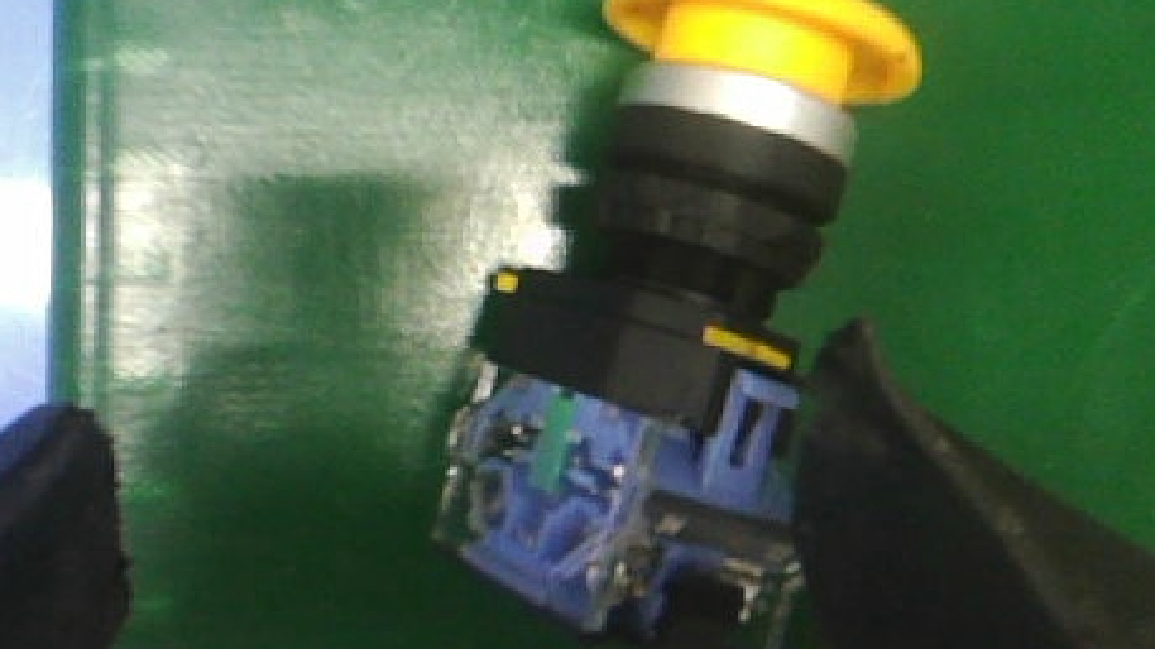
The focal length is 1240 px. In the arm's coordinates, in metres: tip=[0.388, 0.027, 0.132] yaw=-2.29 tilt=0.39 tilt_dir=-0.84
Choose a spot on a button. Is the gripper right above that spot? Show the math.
Button: pixel (711, 309)
Where the gripper would land: (426, 455)
Error right in the picture ≈ 0.030 m
Error up in the picture ≈ 0.022 m
Picture right, in the arm's axes = (cos(yaw), sin(yaw)) = (cos(-2.29), sin(-2.29)) = (-0.659, -0.752)
Picture up, in the arm's axes = (-sin(yaw), cos(yaw)) = (0.752, -0.659)
Move = error right * picture right + error up * picture up = 0.030 * (-0.659, -0.752) + 0.022 * (0.752, -0.659) = (-0.003, -0.037) m
New position = tip + move = (0.388, 0.027) + (-0.003, -0.037) = (0.385, -0.010) m
Distance to move = sqrt((-0.003)^2 + (-0.037)^2) = 0.037 m
Lined up (within 0.02 m)? 0.037 >= 0.02, so no
